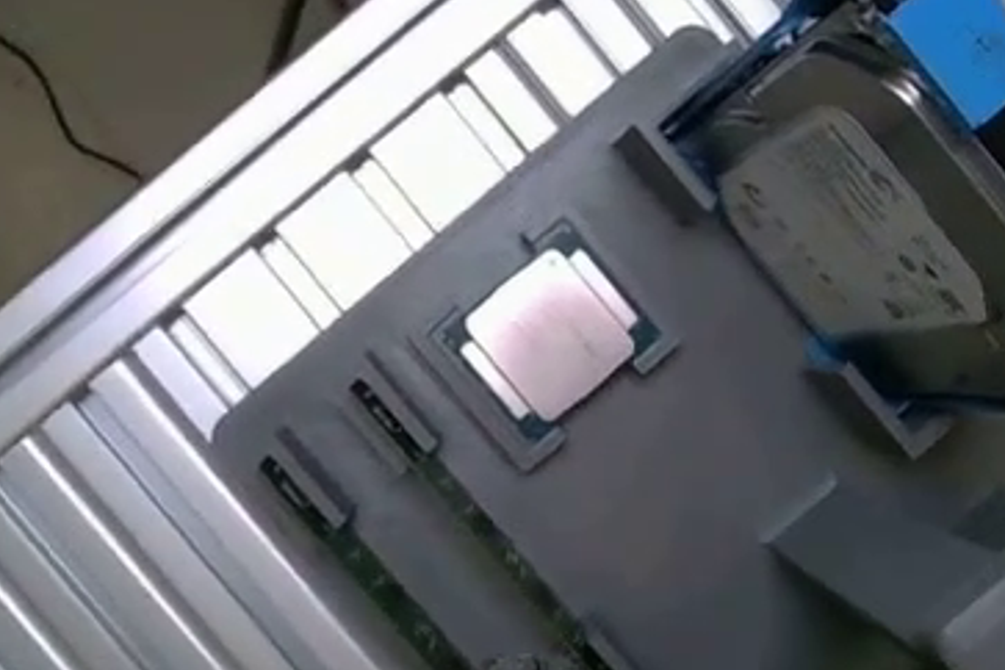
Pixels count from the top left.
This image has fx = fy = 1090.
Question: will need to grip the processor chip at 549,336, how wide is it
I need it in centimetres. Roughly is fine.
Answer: 5 cm

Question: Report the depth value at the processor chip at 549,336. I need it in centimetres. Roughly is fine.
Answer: 34 cm

